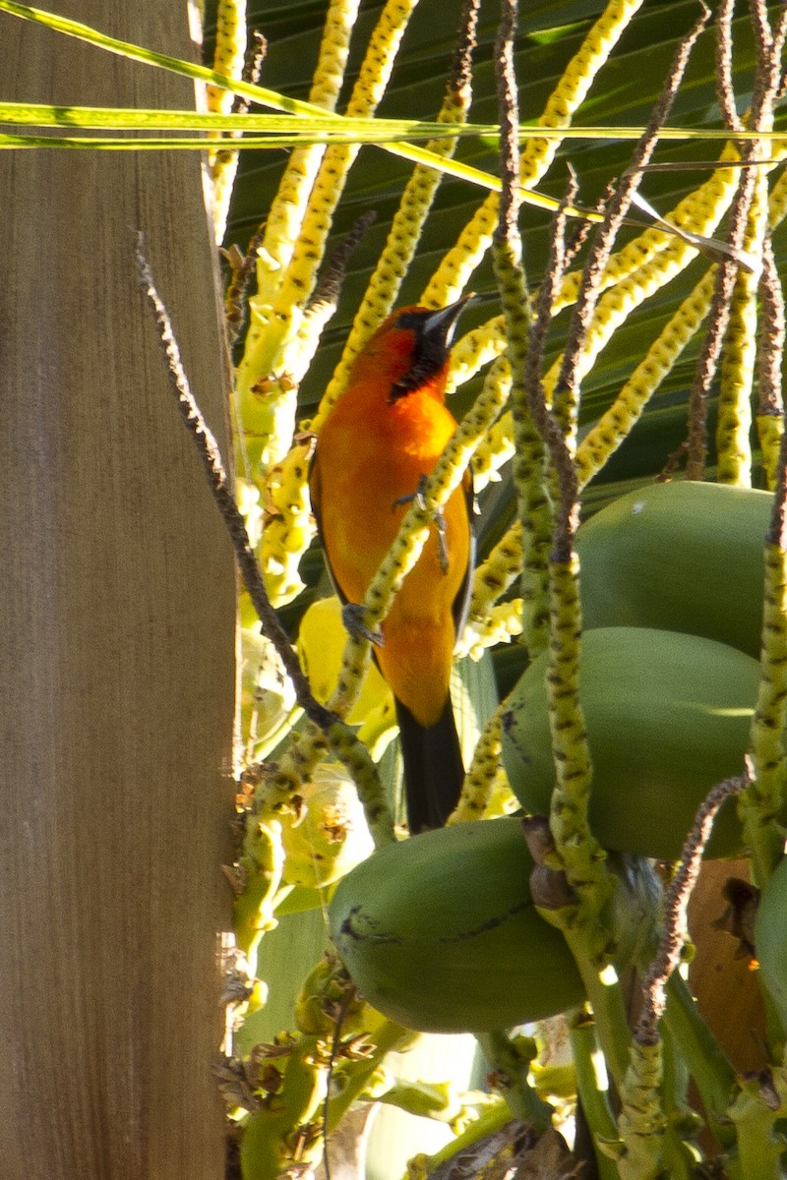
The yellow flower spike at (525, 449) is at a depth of 58.5 cm.
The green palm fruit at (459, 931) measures 6.5 cm across.
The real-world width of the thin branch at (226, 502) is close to 0.5 cm.
